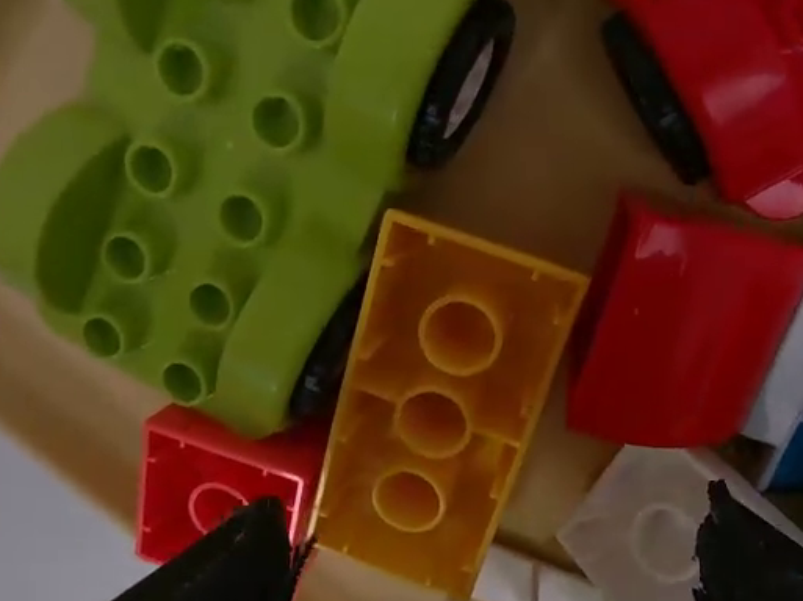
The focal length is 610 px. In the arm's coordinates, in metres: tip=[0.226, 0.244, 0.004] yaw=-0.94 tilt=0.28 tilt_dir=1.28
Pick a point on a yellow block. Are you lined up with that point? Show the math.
Yellow block: pixel (435, 420)
Spot straight below the gripper: (498, 505)
Offset right in the picture ≈ -0.011 m
Offset up in the picture ≈ 0.014 m
Picture right, in the arm's axes = (cos(yaw), sin(yaw)) = (cos(-0.94), sin(-0.94)) = (0.590, -0.808)
Picture up, in the arm's axes = (-sin(yaw), cos(yaw)) = (0.808, 0.590)
Move = offset right · picture right + offset up · picture up = -0.011 · (0.590, -0.808) + 0.014 · (0.808, 0.590) = (0.005, 0.017) m
Goal = tip + move = (0.226, 0.244) + (0.005, 0.017) = (0.231, 0.261) m
Length of the move = √(0.005² + 0.017²) = 0.018 m
Lined up (within 0.02 m)? 0.018 < 0.02, so yes
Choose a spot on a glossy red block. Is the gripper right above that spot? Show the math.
Glossy red block: pixel (686, 323)
Spot straight below the gripper: (498, 505)
Offset right in the picture ≈ 0.028 m
Offset up in the picture ≈ 0.033 m
Picture right, in the arm's axes = (cos(yaw), sin(yaw)) = (cos(-0.94), sin(-0.94)) = (0.590, -0.808)
Picture up, in the arm's axes = (-sin(yaw), cos(yaw)) = (0.808, 0.590)
Move = offset right · picture right + offset up · picture up = 0.028 · (0.590, -0.808) + 0.033 · (0.808, 0.590) = (0.043, -0.003) m
Goal = tip + move = (0.226, 0.244) + (0.043, -0.003) = (0.269, 0.241) m
Length of the move = √(0.043² + (-0.003)²) = 0.043 m
Lined up (within 0.02 m)? 0.043 ≥ 0.02, so no
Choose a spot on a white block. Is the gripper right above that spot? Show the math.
White block: pixel (647, 542)
Spot straight below the gripper: (498, 505)
Offset right in the picture ≈ 0.026 m
Offset up in the picture ≈ -0.009 m
Picture right, in the arm's axes = (cos(yaw), sin(yaw)) = (cos(-0.94), sin(-0.94)) = (0.590, -0.808)
Picture up, in the arm's axes = (-sin(yaw), cos(yaw)) = (0.808, 0.590)
Move = offset right · picture right + offset up · picture up = 0.026 · (0.590, -0.808) + (-0.009) · (0.808, 0.590) = (0.008, -0.026) m
Goal = tip + move = (0.226, 0.244) + (0.008, -0.026) = (0.234, 0.218) m
Length of the move = √(0.008² + (-0.026)²) = 0.027 m
Lined up (within 0.02 m)? 0.027 ≥ 0.02, so no
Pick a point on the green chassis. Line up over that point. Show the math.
Green chassis: pixel (241, 165)
Spot straight below the gripper: (498, 505)
Offset right in the picture ≈ -0.043 m
Offset up in the picture ≈ 0.056 m
Picture right, in the arm's axes = (cos(yaw), sin(yaw)) = (cos(-0.94), sin(-0.94)) = (0.590, -0.808)
Picture up, in the arm's axes = (-sin(yaw), cos(yaw)) = (0.808, 0.590)
Move = offset right · picture right + offset up · picture up = -0.043 · (0.590, -0.808) + 0.056 · (0.808, 0.590) = (0.020, 0.068) m
Goal = tip + move = (0.226, 0.244) + (0.020, 0.068) = (0.246, 0.312) m
Length of the move = √(0.020² + 0.068²) = 0.071 m
Lined up already (within 0.02 m)? 0.071 ≥ 0.02, so no
